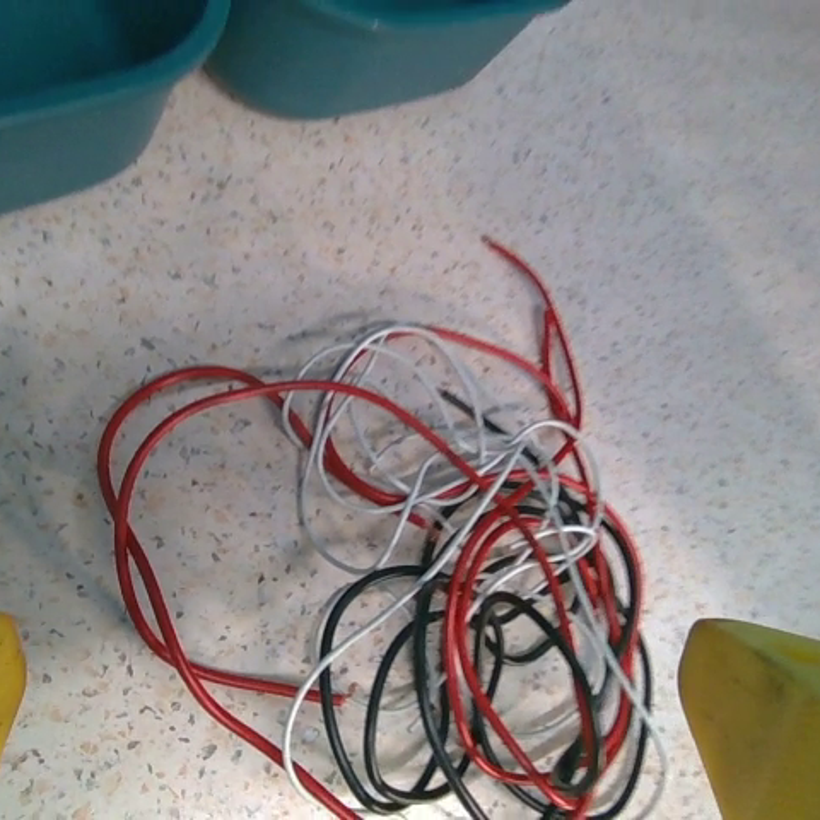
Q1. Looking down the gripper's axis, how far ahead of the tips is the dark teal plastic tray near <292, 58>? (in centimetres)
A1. Approx. 17.4 centimeters

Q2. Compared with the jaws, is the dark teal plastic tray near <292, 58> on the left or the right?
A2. Left

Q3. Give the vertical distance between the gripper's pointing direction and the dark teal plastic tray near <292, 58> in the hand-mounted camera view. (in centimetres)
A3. 7.7 centimeters up

